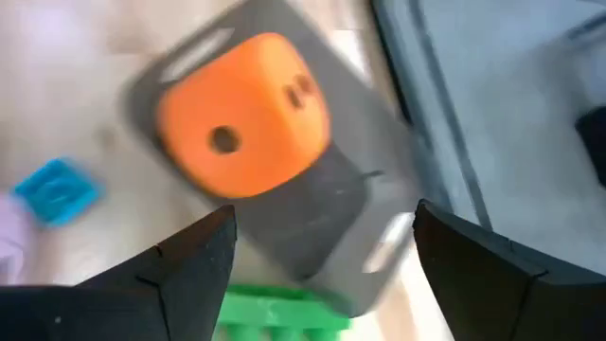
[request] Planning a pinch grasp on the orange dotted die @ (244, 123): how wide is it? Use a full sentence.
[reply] The physical width of the orange dotted die @ (244, 123) comes out to 4.1 inches.
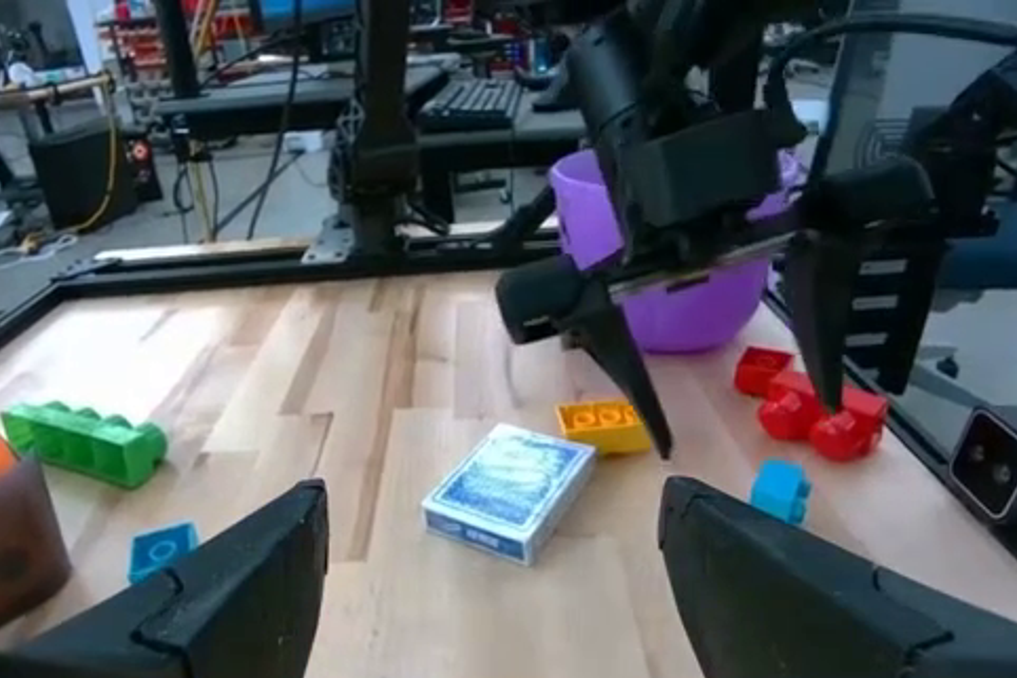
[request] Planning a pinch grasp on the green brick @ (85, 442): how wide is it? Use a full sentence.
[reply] The physical width of the green brick @ (85, 442) comes out to 1.6 inches.
